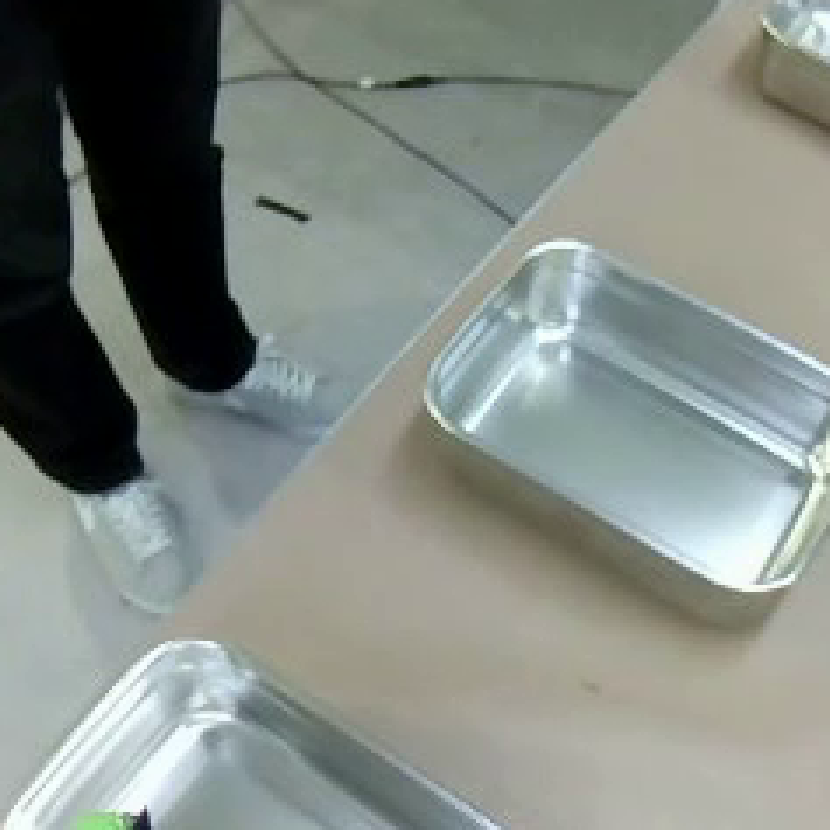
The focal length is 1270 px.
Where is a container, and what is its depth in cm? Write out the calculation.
Pixel: (656, 429)
Opposite edges: (474, 318), (826, 529)
Size in the image = √((826 − 474)² + (529 − 318)²) = 410 px
Physical size ≈ 18.7 cm
Distance from the camera = focal length × physical size ÷ size in the image = 1270 × 18.7 ÷ 410 = 57.9 cm
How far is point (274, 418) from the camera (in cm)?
167.8
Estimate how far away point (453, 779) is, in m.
0.517
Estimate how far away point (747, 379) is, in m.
0.581
